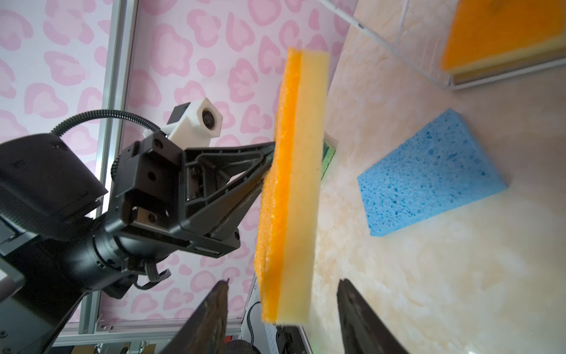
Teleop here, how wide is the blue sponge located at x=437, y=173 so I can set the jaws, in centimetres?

The blue sponge located at x=437, y=173: about 7.4 cm.

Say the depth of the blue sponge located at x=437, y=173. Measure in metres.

Somewhere near 0.178 m.

